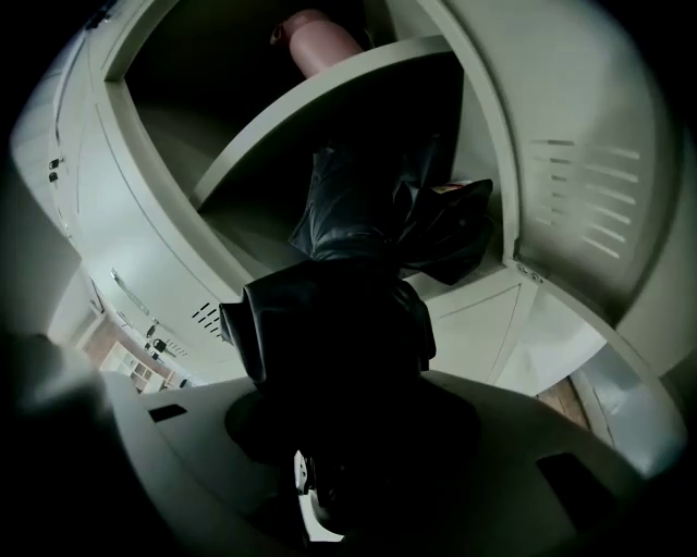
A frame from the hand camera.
distant one of the surface at (229, 251), the surface at (229, 174): surface at (229, 251)
the surface at (231, 172) depth from viewpoint (inches): 5
the surface at (207, 210) z distance from camera (inches): 6
spatial distance the surface at (231, 172) to the surface at (207, 210) (inches): 2
